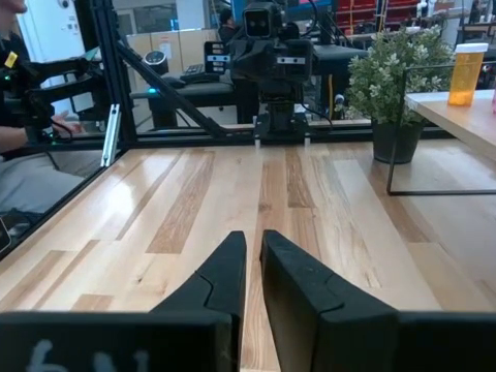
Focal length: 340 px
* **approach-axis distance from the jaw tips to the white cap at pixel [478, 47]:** 27 centimetres
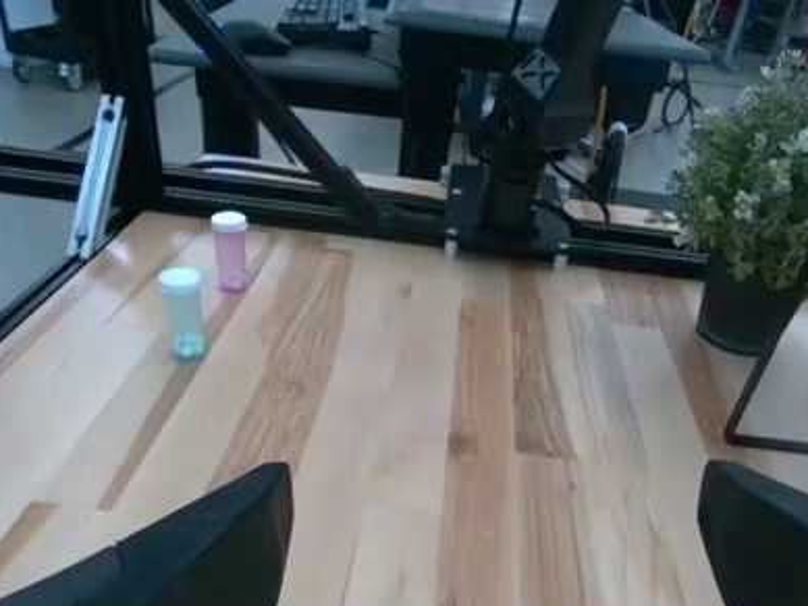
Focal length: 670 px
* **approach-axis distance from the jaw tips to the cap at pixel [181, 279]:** 34 centimetres
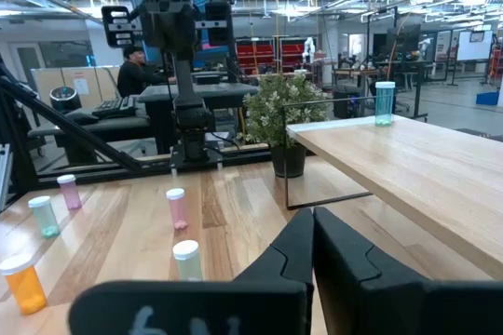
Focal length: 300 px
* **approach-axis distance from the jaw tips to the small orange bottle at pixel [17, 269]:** 16 centimetres
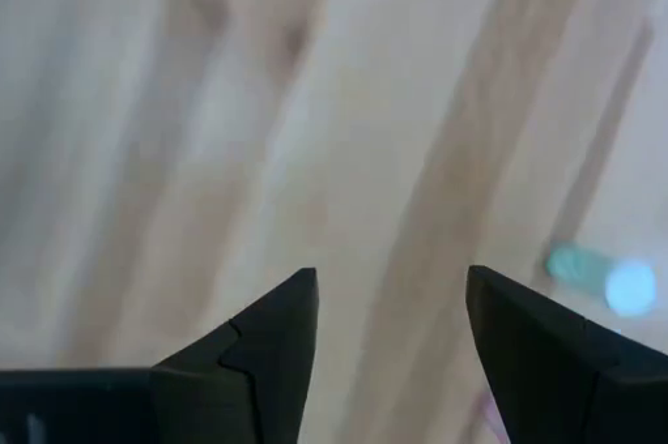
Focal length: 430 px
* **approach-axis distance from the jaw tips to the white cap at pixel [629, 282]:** 8 centimetres
